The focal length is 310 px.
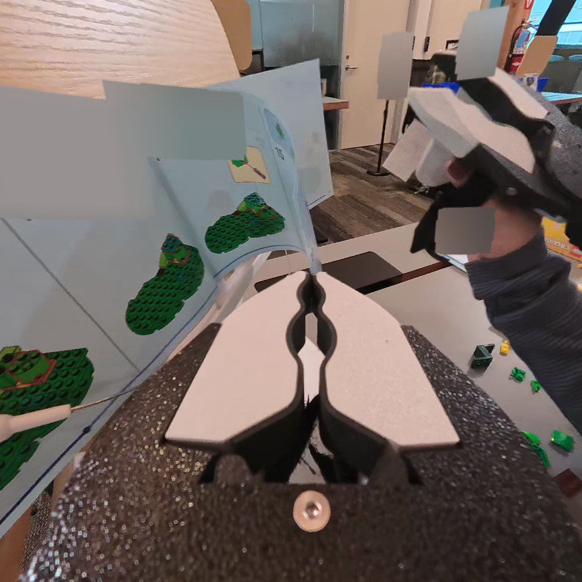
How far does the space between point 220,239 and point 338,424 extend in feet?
0.594

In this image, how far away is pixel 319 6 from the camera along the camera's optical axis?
327.7 cm

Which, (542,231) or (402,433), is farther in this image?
(542,231)

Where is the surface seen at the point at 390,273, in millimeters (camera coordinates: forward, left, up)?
(553, -185, 30)

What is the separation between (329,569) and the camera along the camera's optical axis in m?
0.042

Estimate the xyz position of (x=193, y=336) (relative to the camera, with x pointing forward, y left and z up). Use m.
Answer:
(0.204, 0.063, -0.031)

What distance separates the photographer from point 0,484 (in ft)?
0.408

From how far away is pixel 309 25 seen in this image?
333.2 centimetres

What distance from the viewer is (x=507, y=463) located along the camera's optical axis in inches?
2.24

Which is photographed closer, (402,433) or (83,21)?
(402,433)

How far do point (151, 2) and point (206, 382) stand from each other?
277mm

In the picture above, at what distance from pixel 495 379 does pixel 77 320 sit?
42.1 cm

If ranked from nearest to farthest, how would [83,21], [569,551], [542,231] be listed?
1. [569,551]
2. [83,21]
3. [542,231]

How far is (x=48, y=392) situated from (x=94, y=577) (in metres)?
0.122

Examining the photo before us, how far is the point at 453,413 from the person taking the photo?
0.067 m

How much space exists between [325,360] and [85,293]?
0.128 meters

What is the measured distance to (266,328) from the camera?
94 millimetres

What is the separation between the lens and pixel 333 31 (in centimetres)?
345.2

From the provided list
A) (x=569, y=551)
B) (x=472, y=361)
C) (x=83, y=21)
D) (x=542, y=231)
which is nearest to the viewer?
(x=569, y=551)

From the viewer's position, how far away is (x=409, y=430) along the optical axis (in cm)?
6.4

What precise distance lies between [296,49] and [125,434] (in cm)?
425.8

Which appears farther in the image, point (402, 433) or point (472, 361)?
point (472, 361)

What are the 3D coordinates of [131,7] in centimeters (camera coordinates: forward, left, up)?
(20.7, 10.1, 18.0)
